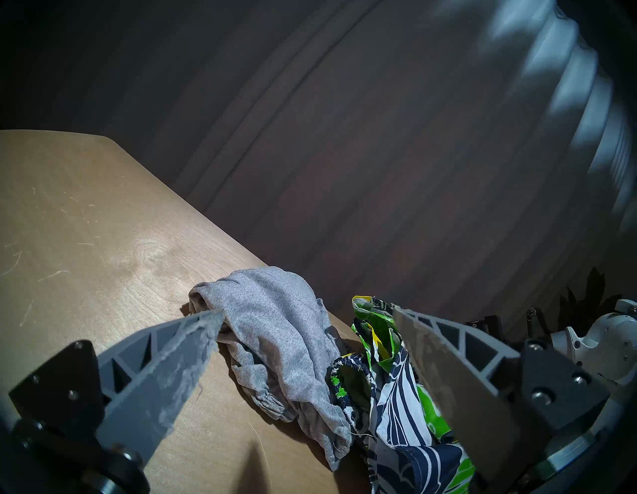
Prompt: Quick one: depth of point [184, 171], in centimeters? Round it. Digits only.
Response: 89

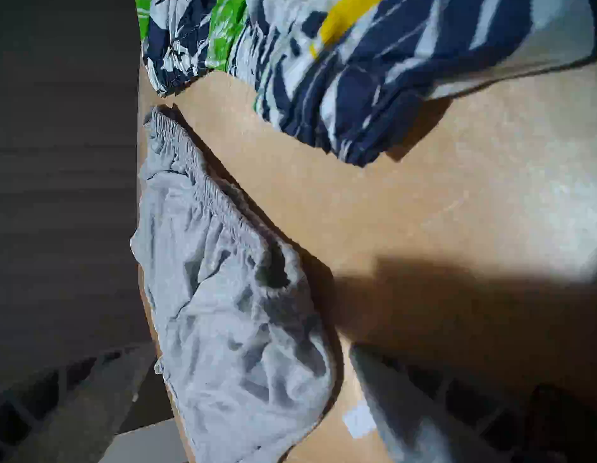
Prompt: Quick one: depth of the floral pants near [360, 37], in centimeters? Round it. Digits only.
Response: 7

